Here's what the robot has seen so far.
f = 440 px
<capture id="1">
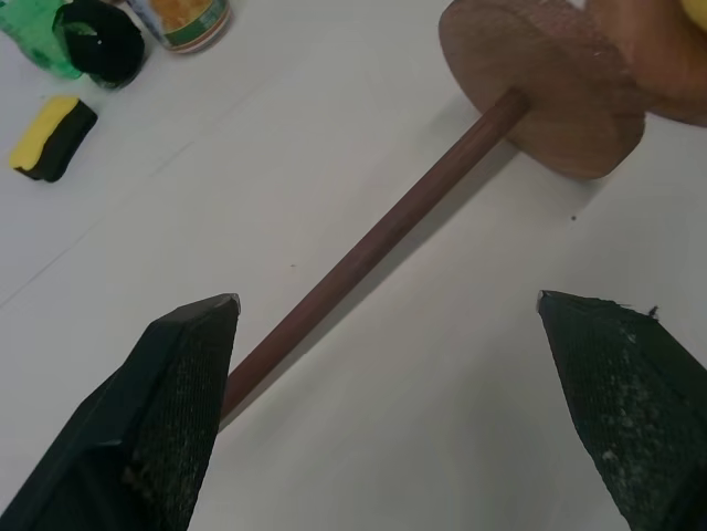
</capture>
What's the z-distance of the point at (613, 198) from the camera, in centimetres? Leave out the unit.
18.2
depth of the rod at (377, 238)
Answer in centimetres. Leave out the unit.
18.8
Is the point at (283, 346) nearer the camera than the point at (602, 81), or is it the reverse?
point at (602, 81)
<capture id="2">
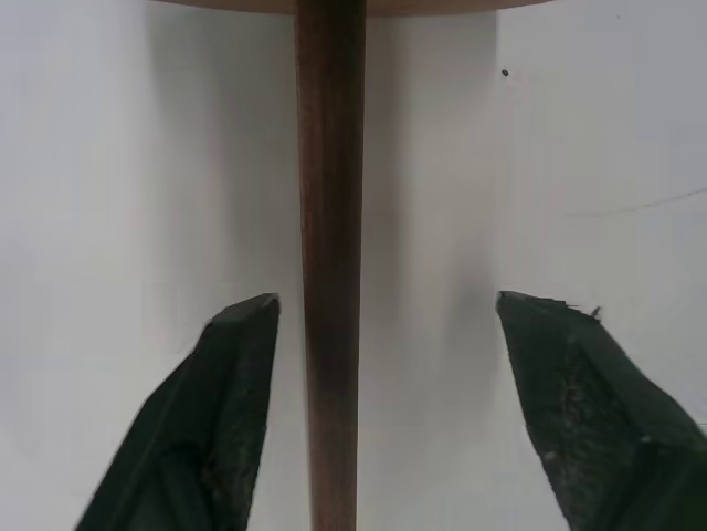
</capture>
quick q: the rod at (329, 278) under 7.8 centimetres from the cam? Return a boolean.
false
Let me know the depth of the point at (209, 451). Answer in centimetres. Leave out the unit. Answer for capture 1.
8.1
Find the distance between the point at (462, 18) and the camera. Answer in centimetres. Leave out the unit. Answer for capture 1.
16.2
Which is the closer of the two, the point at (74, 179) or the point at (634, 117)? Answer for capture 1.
point at (634, 117)
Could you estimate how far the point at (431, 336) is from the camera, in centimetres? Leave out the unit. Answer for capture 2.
13.3
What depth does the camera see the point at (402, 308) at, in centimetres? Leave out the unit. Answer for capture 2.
13.3
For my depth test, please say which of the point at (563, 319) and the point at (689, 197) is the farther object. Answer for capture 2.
point at (689, 197)
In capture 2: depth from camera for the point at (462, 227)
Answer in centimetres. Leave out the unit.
12.5
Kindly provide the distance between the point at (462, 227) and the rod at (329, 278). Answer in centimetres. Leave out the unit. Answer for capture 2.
4.8
